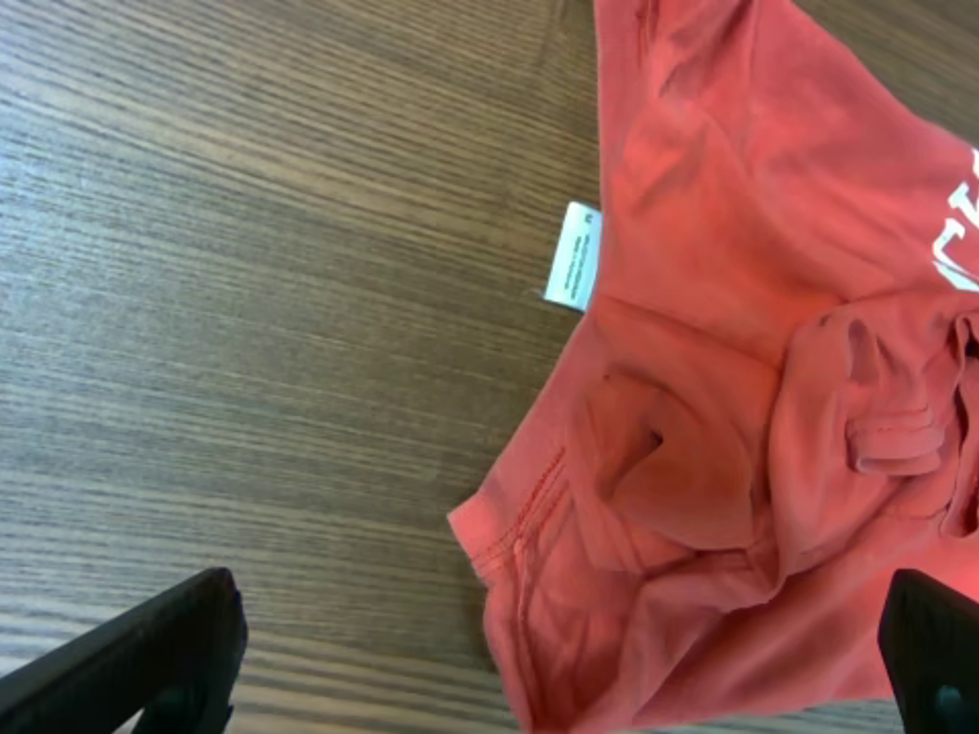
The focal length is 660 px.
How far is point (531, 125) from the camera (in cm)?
20.9
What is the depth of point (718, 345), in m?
0.220
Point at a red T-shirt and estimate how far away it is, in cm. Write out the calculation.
Position in the image: (837, 410)
Edges: (835, 41), (835, 698)
Apparent size = 698 − 41 = 657 px
True size ≈ 23.1 cm
Distance = focal length × true size ÷ apparent size = 660 × 23.1 ÷ 657 = 23.2 cm
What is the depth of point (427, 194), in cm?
19.9
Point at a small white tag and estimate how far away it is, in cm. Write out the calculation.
Position in the image: (574, 272)
Edges: (565, 304), (590, 209)
Apparent size = √((590 − 565)² + (304 − 209)²) = 98 px
True size ≈ 3.2 cm
Distance = focal length × true size ÷ apparent size = 660 × 3.2 ÷ 98 = 21.6 cm
